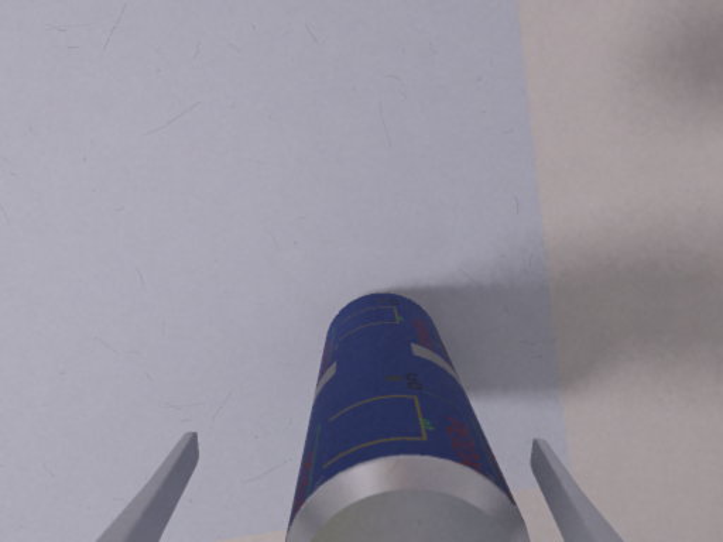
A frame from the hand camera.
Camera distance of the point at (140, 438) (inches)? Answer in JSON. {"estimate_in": 9.4}
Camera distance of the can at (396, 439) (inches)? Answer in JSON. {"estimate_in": 4.0}
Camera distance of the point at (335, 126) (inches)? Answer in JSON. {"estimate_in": 8.2}
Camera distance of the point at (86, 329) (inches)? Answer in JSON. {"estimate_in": 8.9}
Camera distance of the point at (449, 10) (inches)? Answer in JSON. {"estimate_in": 7.8}
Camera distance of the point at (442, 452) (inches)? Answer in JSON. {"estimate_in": 3.9}
